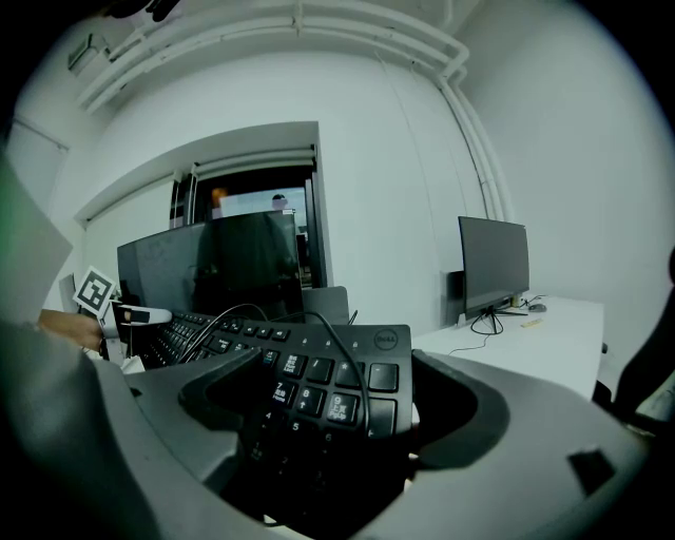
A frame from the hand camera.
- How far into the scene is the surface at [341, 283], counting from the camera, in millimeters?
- 595 millimeters
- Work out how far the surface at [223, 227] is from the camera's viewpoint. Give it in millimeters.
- 319 millimeters
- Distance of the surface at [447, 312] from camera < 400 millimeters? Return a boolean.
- false
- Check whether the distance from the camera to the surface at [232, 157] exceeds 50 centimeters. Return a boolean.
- true
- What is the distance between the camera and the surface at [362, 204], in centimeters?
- 61.3 centimeters
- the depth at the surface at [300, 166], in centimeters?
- 76.1 centimeters
